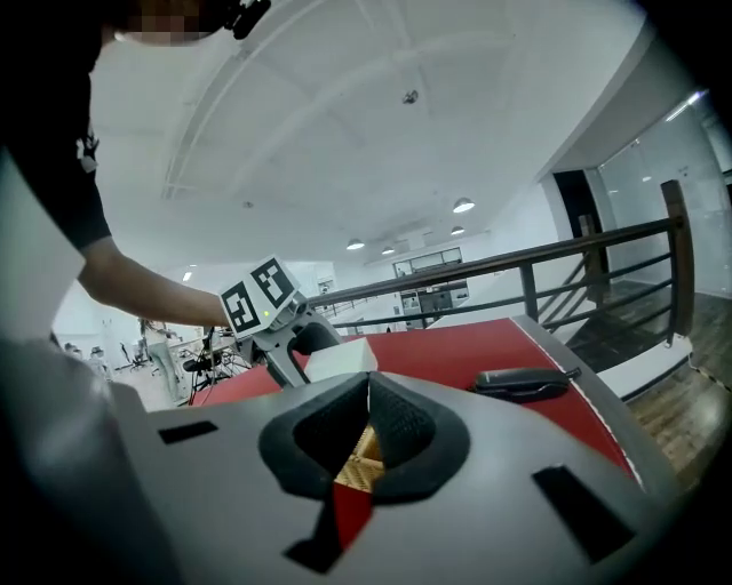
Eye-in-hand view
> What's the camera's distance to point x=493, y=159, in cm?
Approximately 289.6 cm.
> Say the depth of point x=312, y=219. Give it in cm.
It's roughly 482.9 cm from the lens.
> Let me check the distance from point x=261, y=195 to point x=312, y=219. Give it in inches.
67.4 in
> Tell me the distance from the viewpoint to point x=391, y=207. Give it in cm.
501.6 cm, roughly.
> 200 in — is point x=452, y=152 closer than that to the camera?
yep
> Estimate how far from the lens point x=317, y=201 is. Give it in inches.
It's about 163.1 in away.
